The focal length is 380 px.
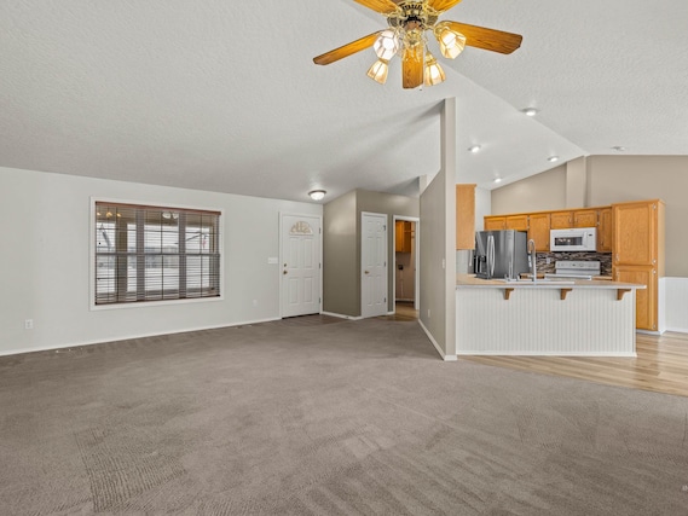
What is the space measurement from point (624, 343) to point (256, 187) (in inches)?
216

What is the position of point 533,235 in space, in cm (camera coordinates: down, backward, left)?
(-43, -699, -357)

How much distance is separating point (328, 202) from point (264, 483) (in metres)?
6.05

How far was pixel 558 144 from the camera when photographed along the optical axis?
18.6 feet

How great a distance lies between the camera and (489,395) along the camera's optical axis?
3.11 meters

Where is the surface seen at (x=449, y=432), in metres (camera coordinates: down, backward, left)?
(1.16, -2.49, -0.70)

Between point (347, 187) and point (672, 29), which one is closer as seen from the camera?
point (672, 29)

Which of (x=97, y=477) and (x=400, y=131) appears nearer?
(x=97, y=477)

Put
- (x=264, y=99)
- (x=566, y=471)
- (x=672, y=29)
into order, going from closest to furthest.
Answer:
(x=566, y=471) < (x=672, y=29) < (x=264, y=99)

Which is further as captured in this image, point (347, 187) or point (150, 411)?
point (347, 187)

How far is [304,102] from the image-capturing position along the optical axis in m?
3.81

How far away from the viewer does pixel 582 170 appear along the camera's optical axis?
6.51 m

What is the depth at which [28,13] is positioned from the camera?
2.42 m

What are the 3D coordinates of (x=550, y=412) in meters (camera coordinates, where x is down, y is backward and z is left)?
(1.15, -2.76, -1.54)

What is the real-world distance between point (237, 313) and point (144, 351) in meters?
1.89

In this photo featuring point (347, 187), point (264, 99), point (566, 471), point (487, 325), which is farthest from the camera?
point (347, 187)

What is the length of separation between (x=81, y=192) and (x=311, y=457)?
15.6 feet

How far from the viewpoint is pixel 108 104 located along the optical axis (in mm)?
3479

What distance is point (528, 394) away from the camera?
10.2 ft

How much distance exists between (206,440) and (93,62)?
9.35 feet

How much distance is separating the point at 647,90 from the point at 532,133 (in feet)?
5.84

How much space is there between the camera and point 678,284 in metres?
5.52

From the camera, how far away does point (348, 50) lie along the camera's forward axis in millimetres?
2280
